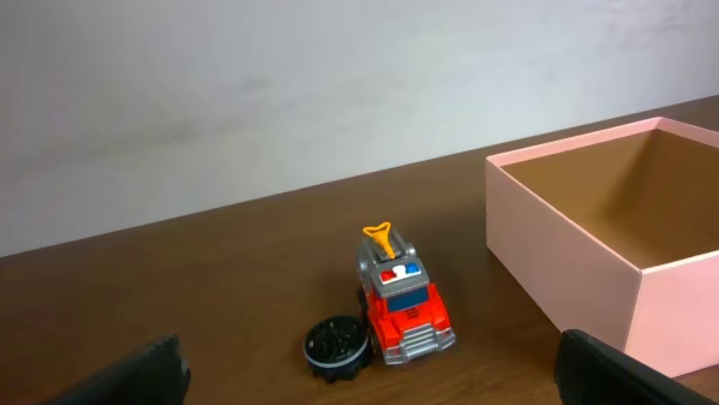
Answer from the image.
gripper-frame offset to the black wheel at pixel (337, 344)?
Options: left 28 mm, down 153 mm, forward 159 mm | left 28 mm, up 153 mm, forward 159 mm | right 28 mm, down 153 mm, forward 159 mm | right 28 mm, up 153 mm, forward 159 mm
left 28 mm, down 153 mm, forward 159 mm
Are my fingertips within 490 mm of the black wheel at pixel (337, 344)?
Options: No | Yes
Yes
